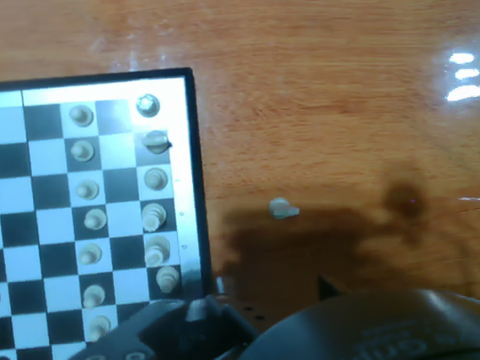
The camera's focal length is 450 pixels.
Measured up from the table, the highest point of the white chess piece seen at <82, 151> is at 2.3 cm.
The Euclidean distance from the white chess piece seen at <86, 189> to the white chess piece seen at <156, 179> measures 4.6 cm.
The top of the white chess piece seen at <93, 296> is 1.9 cm above the table.
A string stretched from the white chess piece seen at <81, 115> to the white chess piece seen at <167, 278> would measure 11.9 cm.
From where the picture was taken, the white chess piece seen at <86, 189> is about 29.6 cm away.
